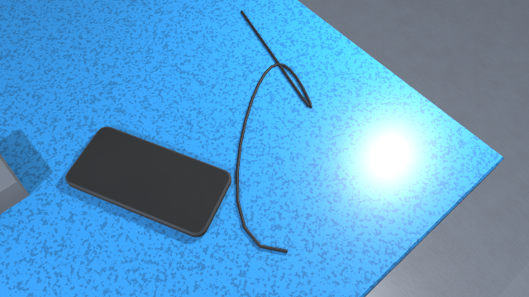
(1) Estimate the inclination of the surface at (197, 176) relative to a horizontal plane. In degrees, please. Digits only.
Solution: 0
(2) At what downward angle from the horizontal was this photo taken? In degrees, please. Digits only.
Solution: 58
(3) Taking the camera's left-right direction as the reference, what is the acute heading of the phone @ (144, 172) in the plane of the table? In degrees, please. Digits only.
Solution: 22
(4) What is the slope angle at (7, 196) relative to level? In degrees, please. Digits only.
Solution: 90
